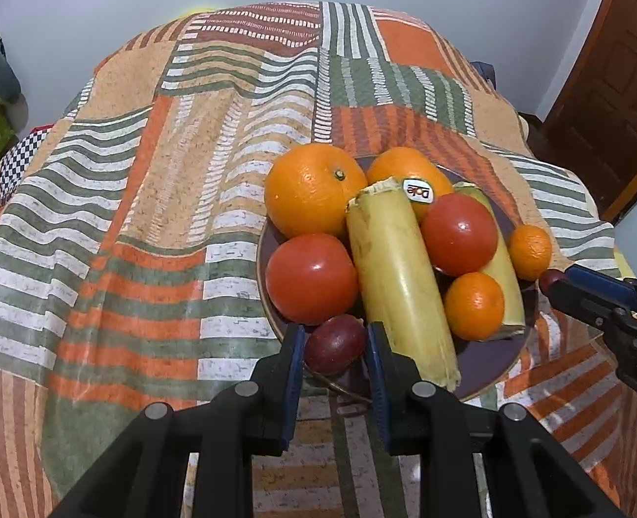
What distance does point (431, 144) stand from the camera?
0.295m

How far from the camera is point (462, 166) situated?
0.860ft

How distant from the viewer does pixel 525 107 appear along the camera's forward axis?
154.1 cm

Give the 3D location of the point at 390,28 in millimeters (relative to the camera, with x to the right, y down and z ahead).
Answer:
(120, -408, 411)

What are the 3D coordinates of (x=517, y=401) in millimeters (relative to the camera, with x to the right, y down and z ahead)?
(121, 89, 142)

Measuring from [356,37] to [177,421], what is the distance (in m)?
0.505

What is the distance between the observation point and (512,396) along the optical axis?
145mm

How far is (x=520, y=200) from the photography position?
0.240m

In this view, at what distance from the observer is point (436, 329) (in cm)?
12.6

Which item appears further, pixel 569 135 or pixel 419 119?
pixel 569 135

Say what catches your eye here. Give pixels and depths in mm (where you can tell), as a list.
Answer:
- dark red plum (335, 343): 114 mm
- tomato (459, 234): 138 mm
- small oval sticker (418, 191): 167 mm
- brown wooden door (632, 70)
- dark round plate (492, 361): 152 mm
- striped patchwork blanket (140, 213): 196 mm

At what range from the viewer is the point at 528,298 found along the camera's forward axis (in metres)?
0.170

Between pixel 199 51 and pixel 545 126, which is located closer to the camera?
pixel 199 51

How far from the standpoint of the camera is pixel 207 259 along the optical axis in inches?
7.33

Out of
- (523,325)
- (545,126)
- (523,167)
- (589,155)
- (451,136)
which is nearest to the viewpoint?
(523,325)

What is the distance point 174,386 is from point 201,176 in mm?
166

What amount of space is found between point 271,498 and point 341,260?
0.419 feet

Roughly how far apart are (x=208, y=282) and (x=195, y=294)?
0.012 meters
